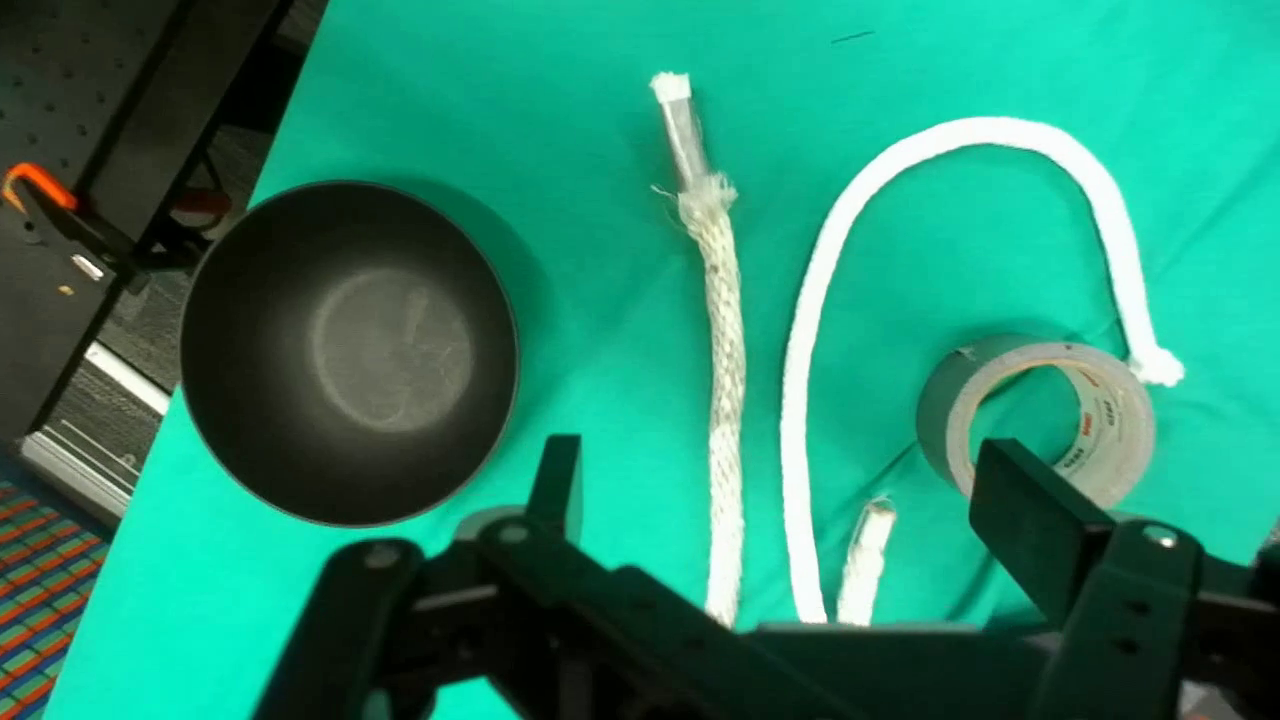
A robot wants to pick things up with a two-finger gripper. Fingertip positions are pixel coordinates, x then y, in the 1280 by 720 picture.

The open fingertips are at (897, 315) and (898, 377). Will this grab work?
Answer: No

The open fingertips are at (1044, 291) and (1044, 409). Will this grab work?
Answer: Yes

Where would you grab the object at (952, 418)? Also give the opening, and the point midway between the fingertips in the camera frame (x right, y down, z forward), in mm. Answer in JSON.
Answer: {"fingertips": [[1028, 379], [1033, 316]], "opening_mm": 33, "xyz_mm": [201, -9, 380]}

